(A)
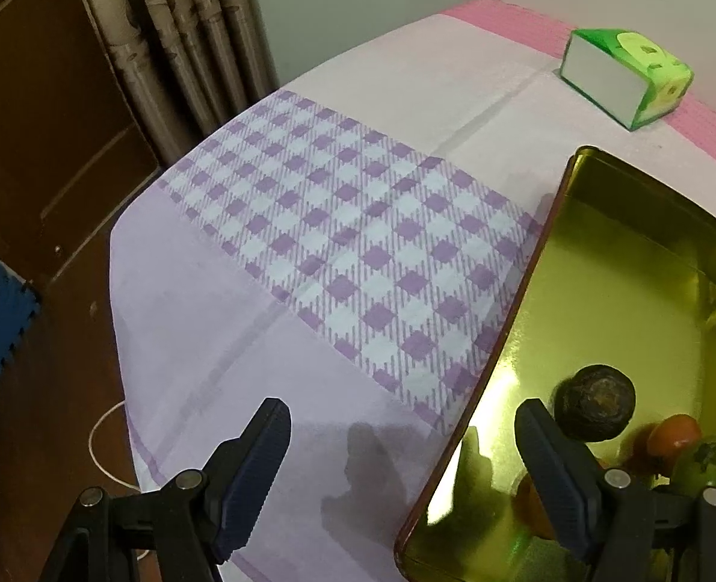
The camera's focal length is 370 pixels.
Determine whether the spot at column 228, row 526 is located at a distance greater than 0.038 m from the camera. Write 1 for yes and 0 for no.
1

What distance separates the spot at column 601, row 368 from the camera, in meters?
About 0.14 m.

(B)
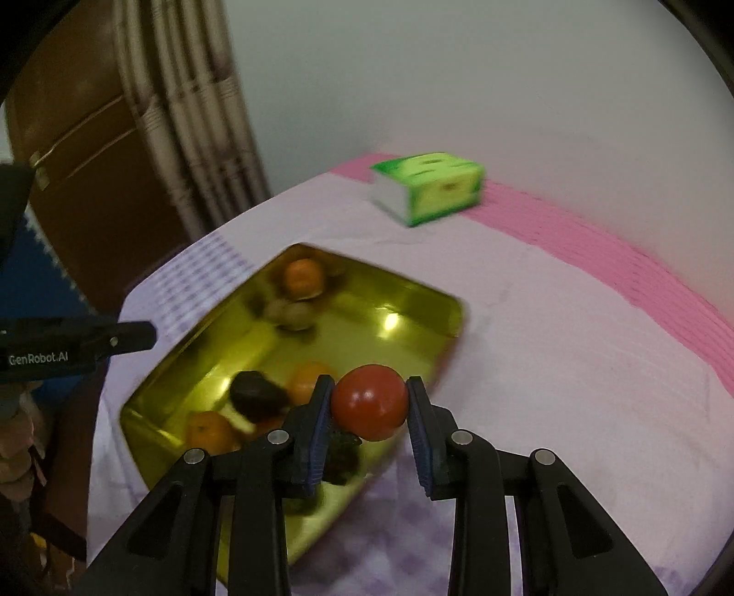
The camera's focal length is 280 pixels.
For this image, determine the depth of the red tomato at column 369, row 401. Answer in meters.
Its depth is about 0.10 m.

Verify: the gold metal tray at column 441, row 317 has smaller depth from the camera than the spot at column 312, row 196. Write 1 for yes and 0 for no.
1

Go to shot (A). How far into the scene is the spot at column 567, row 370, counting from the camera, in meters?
Roughly 0.16 m from the viewpoint.

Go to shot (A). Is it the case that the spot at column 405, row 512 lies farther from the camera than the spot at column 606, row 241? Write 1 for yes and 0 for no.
0

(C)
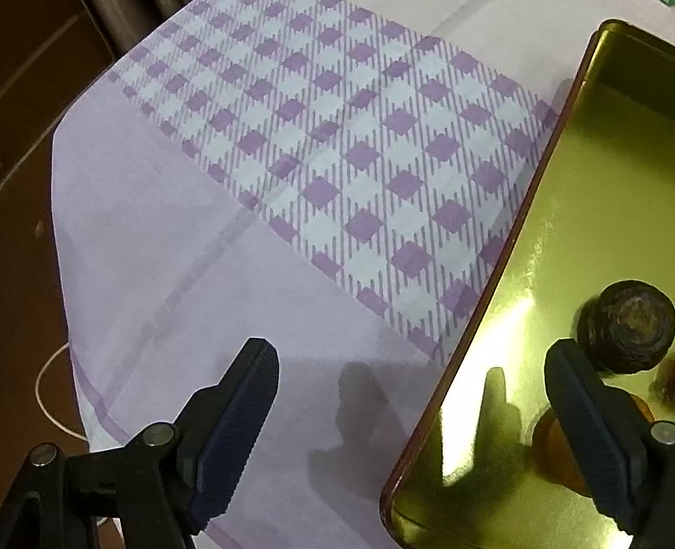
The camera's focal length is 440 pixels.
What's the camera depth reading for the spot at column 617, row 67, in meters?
That's 0.17 m.

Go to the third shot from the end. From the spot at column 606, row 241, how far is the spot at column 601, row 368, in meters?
Straight line: 0.10 m.

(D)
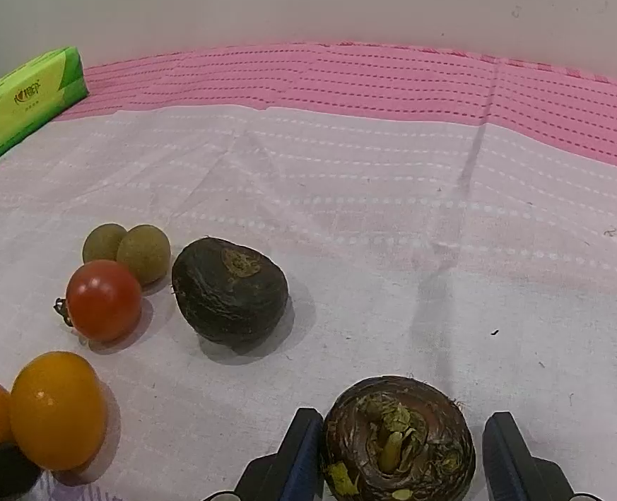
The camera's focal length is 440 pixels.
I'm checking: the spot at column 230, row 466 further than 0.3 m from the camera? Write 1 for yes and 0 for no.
0

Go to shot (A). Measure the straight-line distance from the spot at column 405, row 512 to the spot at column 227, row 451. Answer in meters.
approx 0.10 m

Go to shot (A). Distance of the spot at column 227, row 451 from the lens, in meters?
Its depth is about 0.09 m.

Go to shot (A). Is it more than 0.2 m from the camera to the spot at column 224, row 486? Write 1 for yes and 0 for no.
0

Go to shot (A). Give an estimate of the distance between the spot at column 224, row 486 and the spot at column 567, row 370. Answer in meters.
0.16 m or so.

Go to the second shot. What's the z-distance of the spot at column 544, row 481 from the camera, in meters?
0.05 m or so.

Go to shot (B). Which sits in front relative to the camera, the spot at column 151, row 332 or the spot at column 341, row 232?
Pretty sure it's the spot at column 151, row 332.

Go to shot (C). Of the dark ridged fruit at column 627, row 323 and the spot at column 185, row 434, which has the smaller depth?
Closer: the spot at column 185, row 434

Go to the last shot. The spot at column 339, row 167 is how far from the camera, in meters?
Roughly 0.22 m.

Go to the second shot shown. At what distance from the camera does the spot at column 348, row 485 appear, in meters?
About 0.16 m from the camera.

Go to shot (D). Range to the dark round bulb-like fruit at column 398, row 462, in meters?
Roughly 0.09 m.

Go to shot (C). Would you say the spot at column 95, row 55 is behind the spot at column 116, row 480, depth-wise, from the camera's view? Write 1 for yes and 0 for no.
1

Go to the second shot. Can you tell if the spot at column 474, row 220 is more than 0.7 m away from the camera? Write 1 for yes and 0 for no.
0

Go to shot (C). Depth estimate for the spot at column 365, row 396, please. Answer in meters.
Looks like 0.17 m.

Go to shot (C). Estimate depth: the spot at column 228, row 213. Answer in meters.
Approximately 0.20 m.

